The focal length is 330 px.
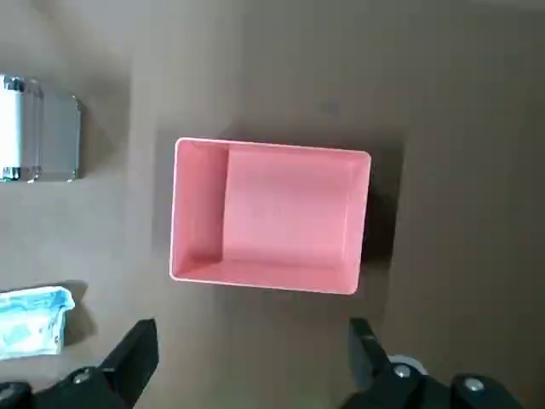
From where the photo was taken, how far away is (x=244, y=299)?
0.664m

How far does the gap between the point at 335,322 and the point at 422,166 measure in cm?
35.3

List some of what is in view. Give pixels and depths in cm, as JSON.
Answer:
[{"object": "pink box", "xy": [281, 214], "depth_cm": 64.0}]

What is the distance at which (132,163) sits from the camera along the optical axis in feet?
2.107

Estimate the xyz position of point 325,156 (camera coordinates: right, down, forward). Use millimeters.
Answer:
(97, -92, 614)

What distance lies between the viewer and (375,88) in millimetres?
618

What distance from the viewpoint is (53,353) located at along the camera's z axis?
669 mm

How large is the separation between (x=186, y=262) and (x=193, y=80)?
0.343 meters

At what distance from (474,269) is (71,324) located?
828 millimetres

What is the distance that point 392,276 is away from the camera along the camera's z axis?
0.653 m

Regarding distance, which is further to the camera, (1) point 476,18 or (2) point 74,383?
(1) point 476,18

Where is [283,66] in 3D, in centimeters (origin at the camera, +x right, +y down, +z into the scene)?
(2.0, -26.3, 61.8)

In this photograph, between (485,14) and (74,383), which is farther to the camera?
(485,14)

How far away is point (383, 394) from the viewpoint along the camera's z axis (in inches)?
3.35

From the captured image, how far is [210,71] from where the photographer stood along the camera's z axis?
2.040 feet

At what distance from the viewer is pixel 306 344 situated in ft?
2.204

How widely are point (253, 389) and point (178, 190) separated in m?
0.447

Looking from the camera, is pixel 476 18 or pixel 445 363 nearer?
pixel 476 18
